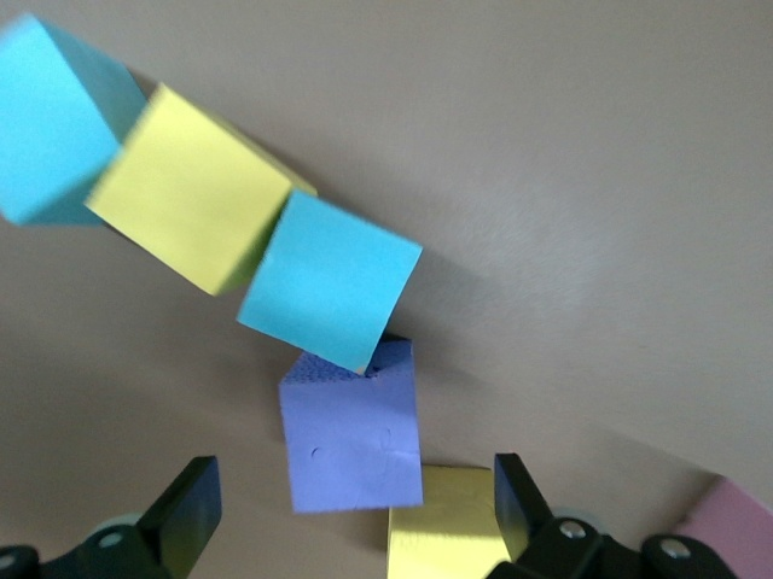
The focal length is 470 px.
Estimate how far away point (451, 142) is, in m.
0.24
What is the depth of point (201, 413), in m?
0.26
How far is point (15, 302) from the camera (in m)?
0.26
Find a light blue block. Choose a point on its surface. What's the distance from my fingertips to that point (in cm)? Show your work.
Where the fingertips would meet: at (358, 461), depth ≈ 16.4 cm
Light blue block: at (48, 118), depth ≈ 18.6 cm
Forward = object depth - fingertip depth = 18.6 - 16.4 = 2.2 cm
Right of the fingertips ≈ -12.6 cm
Down from the fingertips ≈ -12.9 cm
Total distance = √(forward² + right² + down²) = √(2.2² + (-12.6)² + (-12.9)²) = 18.2 cm
